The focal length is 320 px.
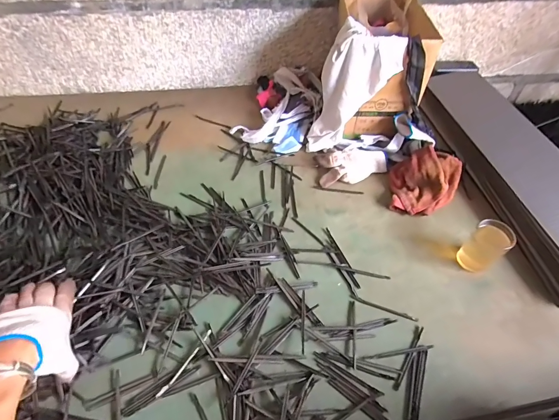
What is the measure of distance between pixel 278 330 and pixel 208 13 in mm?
765

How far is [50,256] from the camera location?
0.554 meters

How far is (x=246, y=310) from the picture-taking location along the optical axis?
506mm

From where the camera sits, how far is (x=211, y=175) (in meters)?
0.707

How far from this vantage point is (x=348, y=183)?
0.689 meters

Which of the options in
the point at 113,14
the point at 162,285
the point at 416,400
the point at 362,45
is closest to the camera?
the point at 416,400

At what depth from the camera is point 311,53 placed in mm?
928

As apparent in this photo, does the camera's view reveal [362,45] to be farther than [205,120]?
No

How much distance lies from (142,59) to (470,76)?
87.5 cm

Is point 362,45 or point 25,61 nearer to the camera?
point 362,45

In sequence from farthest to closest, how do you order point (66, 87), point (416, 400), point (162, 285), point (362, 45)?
point (66, 87)
point (362, 45)
point (162, 285)
point (416, 400)

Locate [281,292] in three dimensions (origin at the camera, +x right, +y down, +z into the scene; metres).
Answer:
(0.003, 0.133, 0.523)

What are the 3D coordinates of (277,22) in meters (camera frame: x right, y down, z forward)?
(-0.005, -0.487, 0.839)

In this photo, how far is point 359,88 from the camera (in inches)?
25.77

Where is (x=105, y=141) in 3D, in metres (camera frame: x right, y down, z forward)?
(-0.415, -0.162, 0.771)

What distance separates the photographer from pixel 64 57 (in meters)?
0.840

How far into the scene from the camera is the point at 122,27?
80.6 cm

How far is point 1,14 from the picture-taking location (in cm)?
75.9

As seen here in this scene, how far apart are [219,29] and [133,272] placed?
0.656 m

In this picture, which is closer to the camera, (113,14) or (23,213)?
(23,213)

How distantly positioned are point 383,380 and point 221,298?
26.5 centimetres

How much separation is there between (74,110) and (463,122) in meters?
1.083

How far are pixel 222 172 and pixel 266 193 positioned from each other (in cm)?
11.9
